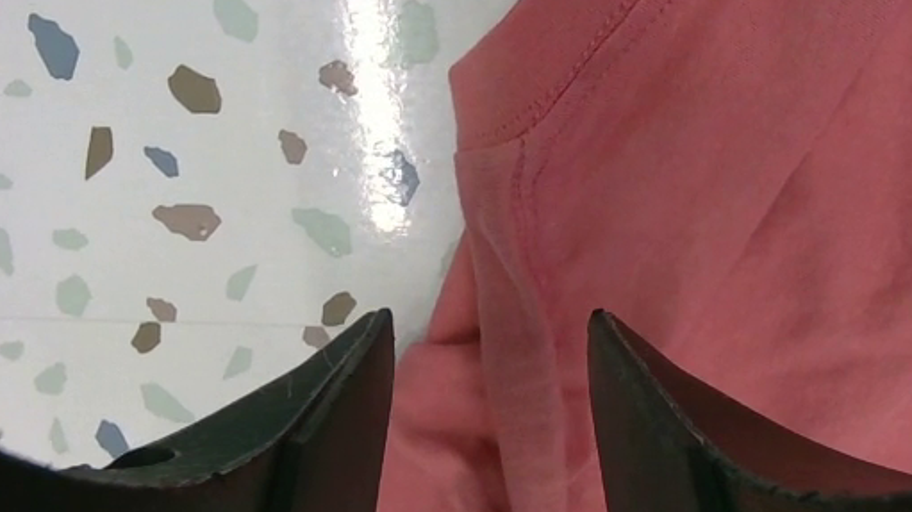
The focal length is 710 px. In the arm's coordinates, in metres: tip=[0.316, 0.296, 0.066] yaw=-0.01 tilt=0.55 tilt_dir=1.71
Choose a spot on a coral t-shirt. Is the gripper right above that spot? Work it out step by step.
Coral t-shirt: at (755, 122)
Going straight down, the gripper lands at: (501, 267)
Error right in the image ≈ 0.062 m
Error up in the image ≈ 0.039 m
Image right, in the arm's axes = (cos(yaw), sin(yaw)) = (cos(-0.01), sin(-0.01)) = (1.000, -0.010)
Image up, in the arm's axes = (-sin(yaw), cos(yaw)) = (0.010, 1.000)
Move = error right · image right + error up · image up = 0.062 · (1.000, -0.010) + 0.039 · (0.010, 1.000) = (0.062, 0.038) m
New position = tip + move = (0.316, 0.296) + (0.062, 0.038) = (0.378, 0.334) m
Distance to move = √(0.062² + 0.038²) = 0.073 m
Lined up (within 0.02 m)? 0.073 ≥ 0.02, so no
